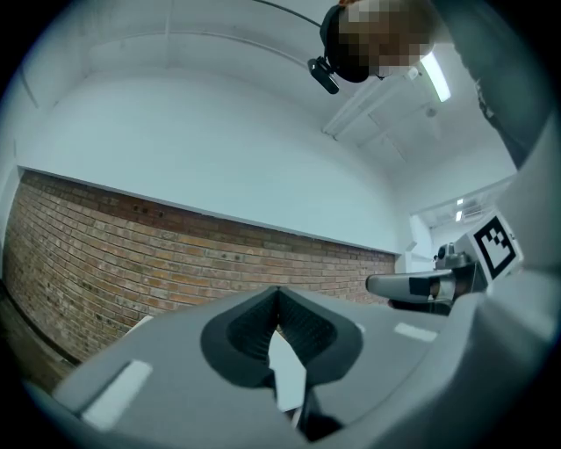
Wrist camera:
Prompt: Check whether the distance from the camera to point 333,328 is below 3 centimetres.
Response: no

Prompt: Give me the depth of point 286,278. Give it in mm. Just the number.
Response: 878

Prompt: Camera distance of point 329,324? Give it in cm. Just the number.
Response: 5.4

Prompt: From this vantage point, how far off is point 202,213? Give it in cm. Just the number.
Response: 65.5

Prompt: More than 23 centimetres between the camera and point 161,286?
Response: yes

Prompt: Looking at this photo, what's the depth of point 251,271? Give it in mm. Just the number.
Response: 786

